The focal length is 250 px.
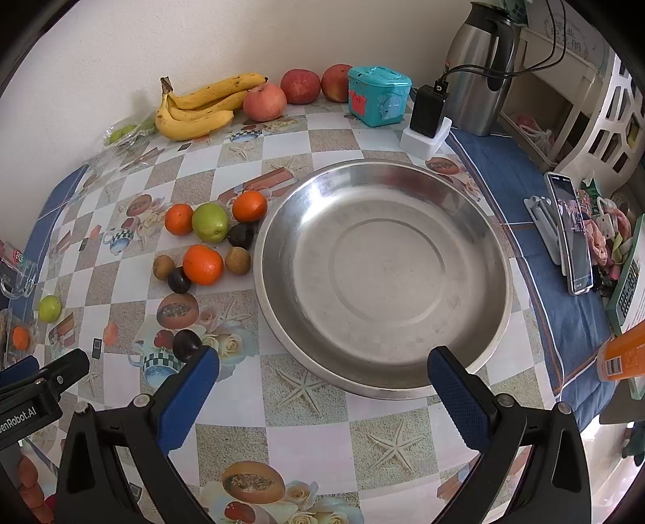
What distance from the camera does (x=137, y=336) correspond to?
200 millimetres

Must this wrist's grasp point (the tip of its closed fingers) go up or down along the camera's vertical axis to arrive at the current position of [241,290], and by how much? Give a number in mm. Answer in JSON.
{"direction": "up", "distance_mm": 24}

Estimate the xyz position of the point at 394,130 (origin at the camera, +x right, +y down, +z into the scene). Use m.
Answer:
(0.113, -0.228, 0.324)

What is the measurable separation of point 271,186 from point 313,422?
0.249 m

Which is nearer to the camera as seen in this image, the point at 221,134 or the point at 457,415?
the point at 457,415

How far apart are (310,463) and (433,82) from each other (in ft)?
2.266

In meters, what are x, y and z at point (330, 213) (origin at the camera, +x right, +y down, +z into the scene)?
(0.010, -0.066, 0.250)

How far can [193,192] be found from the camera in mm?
280

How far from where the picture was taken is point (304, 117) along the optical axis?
342 mm

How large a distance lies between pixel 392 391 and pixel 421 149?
0.968 feet

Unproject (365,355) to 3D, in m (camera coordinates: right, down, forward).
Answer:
(0.036, 0.063, 0.190)

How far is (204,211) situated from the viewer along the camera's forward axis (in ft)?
0.727

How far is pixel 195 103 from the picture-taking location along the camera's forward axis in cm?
32.8

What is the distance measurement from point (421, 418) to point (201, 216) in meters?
0.271

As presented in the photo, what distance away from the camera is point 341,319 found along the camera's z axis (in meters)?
0.204

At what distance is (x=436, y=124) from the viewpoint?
247 millimetres

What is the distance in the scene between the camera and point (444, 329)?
0.195 m

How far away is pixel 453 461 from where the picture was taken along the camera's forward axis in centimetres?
14.2

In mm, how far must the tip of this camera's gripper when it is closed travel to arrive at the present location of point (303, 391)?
76

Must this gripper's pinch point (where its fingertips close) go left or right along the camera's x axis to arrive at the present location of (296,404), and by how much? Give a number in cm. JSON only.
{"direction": "left", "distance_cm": 2.1}

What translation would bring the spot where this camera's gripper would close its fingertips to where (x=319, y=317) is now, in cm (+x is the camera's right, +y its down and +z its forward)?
(-0.3, -0.3, 7.6)

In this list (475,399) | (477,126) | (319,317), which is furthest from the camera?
(477,126)

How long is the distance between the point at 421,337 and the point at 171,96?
551mm

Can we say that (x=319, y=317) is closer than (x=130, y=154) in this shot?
Yes

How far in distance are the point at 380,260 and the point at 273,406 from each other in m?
0.159

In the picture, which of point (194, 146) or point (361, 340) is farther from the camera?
point (194, 146)

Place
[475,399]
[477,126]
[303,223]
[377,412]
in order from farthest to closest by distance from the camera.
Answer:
[477,126] > [303,223] > [377,412] > [475,399]
